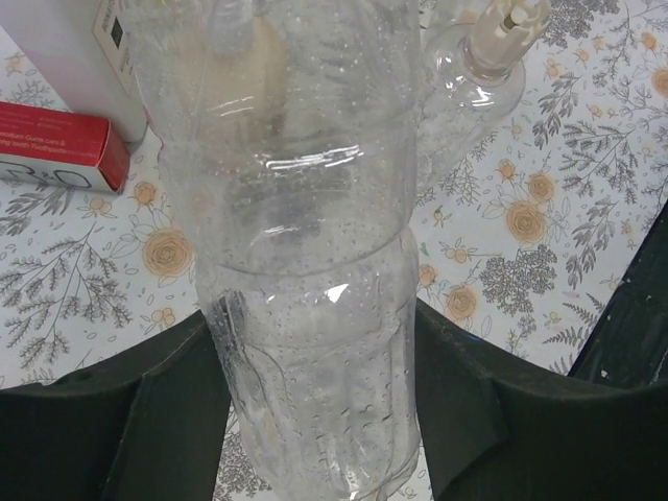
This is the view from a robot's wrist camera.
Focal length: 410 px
What's the distance from my viewpoint to the surface at (499, 269)?
Around 37.4 centimeters
What's the distance from my viewpoint to the surface at (537, 51)?
Around 43.7 centimeters
What's the distance from my viewpoint to the surface at (501, 32)?
Around 21.4 centimeters
What's the distance from my viewpoint to the surface at (43, 282)?
Around 31.6 centimeters
What's the distance from my viewpoint to the surface at (420, 280)?
Around 36.2 centimeters
What's the distance from my viewpoint to the surface at (645, 381)?
Around 37.2 centimeters
Give the depth of the surface at (450, 347) relative to the camera.
Around 9.4 centimeters
How far does the surface at (499, 269) sit from the surface at (420, 280)?
Around 7.7 centimeters
